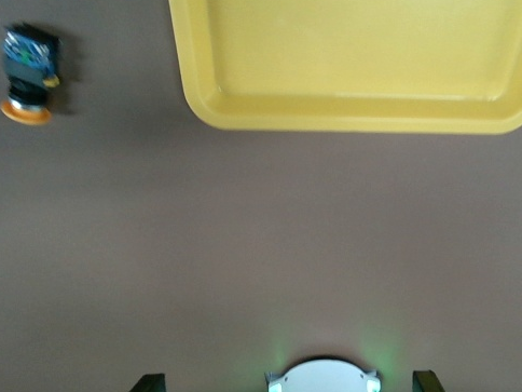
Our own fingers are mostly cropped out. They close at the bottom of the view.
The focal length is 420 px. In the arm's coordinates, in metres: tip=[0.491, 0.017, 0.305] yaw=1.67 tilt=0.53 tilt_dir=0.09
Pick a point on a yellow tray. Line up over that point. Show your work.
Yellow tray: pixel (291, 48)
Spot straight below the gripper: (303, 105)
Gap right in the image ≈ -0.009 m
Gap up in the image ≈ 0.049 m
Image right, in the arm's axes = (cos(yaw), sin(yaw)) = (cos(1.67), sin(1.67)) = (-0.099, 0.995)
Image up, in the arm's axes = (-sin(yaw), cos(yaw)) = (-0.995, -0.099)
Move = gap right * image right + gap up * image up = -0.009 * (-0.099, 0.995) + 0.049 * (-0.995, -0.099) = (-0.048, -0.014) m
Target = tip + move = (0.491, 0.017) + (-0.048, -0.014) = (0.443, 0.003) m
Distance to move = sqrt((-0.048)^2 + (-0.014)^2) = 0.050 m
Lined up before the move (within 0.02 m)? 0.050 >= 0.02, so no
